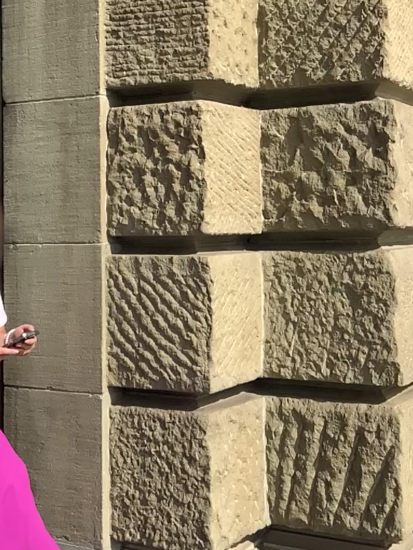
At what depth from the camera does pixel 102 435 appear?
310cm

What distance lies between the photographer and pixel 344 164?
9.97ft

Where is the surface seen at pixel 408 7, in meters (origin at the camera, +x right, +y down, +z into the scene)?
(0.69, -0.92, 3.02)

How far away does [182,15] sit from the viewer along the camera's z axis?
2946mm

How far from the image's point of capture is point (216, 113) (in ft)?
9.53

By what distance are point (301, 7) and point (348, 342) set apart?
1.16 meters

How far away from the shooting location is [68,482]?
3231mm

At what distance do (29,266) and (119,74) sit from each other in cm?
76

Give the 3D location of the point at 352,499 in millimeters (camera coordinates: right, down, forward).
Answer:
(487, 741, 3077)

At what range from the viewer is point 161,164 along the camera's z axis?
2996 millimetres

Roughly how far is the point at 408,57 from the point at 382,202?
51cm

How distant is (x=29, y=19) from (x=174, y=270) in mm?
1071

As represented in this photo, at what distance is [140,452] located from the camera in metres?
3.09

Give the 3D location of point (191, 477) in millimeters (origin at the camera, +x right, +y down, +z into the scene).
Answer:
(-46, 643, 2977)

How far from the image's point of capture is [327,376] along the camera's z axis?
122 inches

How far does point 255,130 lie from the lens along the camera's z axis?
9.94 feet
